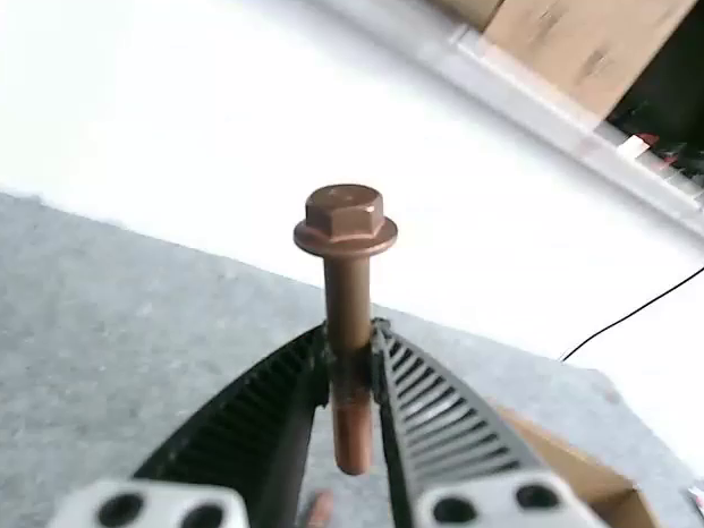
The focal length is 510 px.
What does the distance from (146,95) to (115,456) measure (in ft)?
0.892

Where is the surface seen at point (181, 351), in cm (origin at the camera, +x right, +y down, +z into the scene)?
(-11.5, 5.9, 34.6)

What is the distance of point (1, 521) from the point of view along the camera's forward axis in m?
0.201

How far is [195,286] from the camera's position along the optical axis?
424 mm

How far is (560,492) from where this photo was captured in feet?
0.238

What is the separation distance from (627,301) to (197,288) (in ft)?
2.040

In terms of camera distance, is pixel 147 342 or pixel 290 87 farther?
pixel 290 87

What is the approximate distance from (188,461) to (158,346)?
27.2 cm

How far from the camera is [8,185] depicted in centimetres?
39.6

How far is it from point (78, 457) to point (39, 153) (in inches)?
10.07

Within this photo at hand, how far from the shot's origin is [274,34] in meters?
0.412

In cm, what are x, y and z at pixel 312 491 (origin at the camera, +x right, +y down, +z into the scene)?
(-2.3, 13.3, 29.9)

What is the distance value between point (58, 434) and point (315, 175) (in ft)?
1.004

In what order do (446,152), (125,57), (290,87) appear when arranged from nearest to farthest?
(125,57) → (290,87) → (446,152)

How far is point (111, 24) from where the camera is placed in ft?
1.214

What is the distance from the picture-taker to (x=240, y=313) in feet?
1.393

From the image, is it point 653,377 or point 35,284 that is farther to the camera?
point 653,377

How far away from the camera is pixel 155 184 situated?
0.435m

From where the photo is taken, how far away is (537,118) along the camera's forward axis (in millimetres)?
553

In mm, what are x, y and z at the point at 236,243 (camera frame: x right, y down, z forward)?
(-110, -20, 488)

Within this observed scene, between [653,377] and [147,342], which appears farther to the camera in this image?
[653,377]

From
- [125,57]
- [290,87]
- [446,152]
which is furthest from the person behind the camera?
[446,152]
